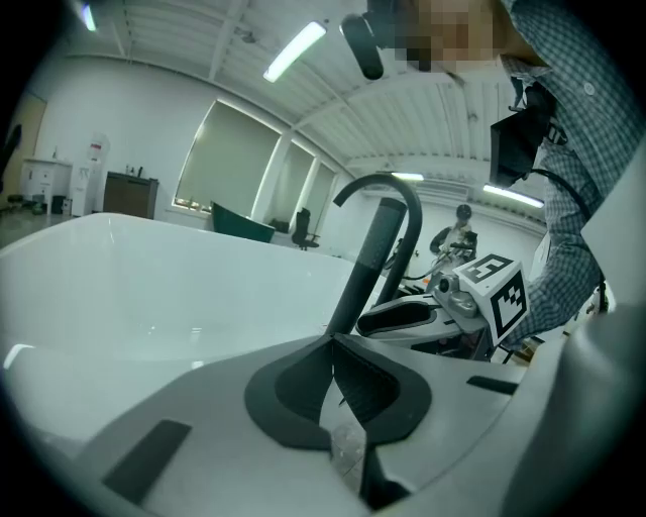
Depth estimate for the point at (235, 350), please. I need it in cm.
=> 60.8 centimeters.
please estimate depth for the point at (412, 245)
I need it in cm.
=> 25.9 centimeters.
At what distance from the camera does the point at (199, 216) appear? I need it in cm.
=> 246.2 centimeters.
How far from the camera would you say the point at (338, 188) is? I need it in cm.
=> 440.8 centimeters.
